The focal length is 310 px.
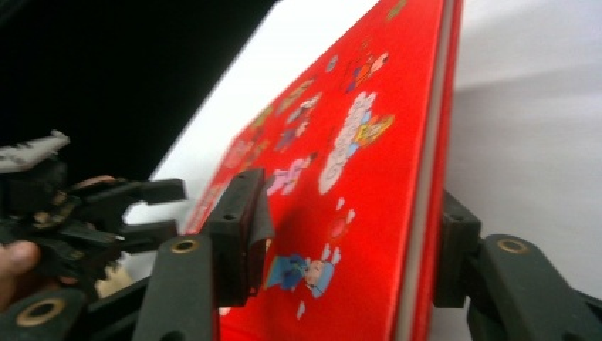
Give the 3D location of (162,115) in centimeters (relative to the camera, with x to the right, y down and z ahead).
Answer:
(-51.1, -20.2, 113.9)

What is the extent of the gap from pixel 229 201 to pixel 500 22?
20.2cm

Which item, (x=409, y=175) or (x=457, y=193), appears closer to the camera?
(x=409, y=175)

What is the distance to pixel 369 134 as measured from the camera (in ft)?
0.31

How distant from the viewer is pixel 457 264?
0.234ft

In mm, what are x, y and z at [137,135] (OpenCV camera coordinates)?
(-579, -123, 1088)

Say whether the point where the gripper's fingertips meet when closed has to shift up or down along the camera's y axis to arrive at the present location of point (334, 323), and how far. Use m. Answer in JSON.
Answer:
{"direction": "down", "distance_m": 0.026}

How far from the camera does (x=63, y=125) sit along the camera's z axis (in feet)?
3.15

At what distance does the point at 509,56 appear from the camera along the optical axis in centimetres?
16.9

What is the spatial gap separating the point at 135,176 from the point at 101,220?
91.3 cm

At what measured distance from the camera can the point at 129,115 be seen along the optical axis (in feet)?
3.52

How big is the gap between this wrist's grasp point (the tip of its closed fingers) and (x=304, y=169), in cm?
2.3

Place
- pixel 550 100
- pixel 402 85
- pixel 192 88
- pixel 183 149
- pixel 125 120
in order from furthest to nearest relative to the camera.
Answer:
1. pixel 192 88
2. pixel 125 120
3. pixel 183 149
4. pixel 550 100
5. pixel 402 85

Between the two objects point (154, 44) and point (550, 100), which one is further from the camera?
point (154, 44)

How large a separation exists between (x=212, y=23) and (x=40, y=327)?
1.38 metres

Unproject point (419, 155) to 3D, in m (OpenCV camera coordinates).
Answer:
(0.028, -0.003, 0.072)

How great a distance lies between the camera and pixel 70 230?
0.23 metres

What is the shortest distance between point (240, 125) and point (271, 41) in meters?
0.18

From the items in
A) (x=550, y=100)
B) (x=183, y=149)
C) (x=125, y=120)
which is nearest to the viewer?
(x=550, y=100)

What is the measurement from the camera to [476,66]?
0.18 meters

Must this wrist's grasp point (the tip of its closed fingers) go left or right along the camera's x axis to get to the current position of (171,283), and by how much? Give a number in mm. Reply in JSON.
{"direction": "left", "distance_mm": 33}

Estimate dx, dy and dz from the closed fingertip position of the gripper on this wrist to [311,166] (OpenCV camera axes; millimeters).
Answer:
(-4, -8, 14)

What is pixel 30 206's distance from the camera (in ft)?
0.75

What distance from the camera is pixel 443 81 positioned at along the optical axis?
0.276 ft

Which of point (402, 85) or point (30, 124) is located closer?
point (402, 85)

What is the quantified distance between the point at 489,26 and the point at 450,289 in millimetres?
187

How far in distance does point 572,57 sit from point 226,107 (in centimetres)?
36.5
